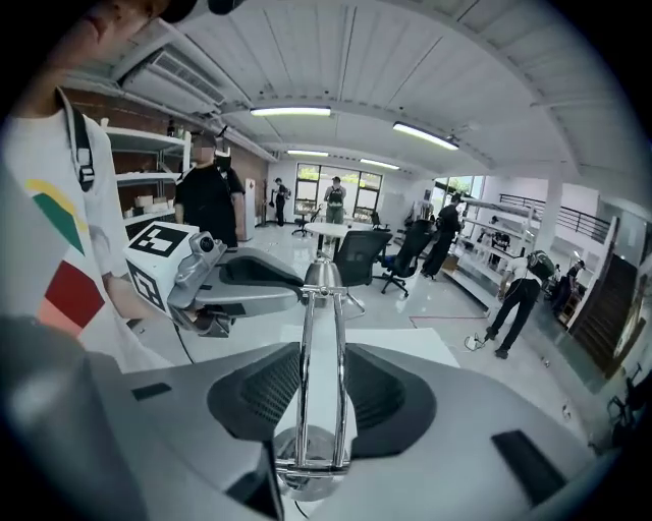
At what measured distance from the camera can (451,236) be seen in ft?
8.848

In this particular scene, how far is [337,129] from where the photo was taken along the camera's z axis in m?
3.043

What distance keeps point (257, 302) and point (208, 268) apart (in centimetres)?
8.5

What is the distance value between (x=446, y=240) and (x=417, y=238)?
149.2 cm

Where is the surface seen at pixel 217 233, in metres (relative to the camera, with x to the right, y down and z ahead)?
(-0.952, -0.294, 1.215)

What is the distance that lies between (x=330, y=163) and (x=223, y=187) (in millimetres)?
5550

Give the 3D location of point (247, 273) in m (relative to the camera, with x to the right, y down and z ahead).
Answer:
(-0.111, 0.011, 0.211)

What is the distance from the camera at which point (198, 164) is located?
1049 millimetres

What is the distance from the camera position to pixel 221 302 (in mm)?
147

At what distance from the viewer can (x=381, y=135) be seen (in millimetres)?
2920

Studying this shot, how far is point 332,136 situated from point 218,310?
495.5 cm

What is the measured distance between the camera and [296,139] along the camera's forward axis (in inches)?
155.35

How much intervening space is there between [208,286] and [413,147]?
4.821 metres

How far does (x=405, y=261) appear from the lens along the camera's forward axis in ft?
7.327

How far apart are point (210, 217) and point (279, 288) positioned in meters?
1.430

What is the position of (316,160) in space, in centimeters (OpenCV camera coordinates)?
(-26.9, -417.6, 536.0)

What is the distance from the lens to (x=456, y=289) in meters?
2.842

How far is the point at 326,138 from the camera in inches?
146.12
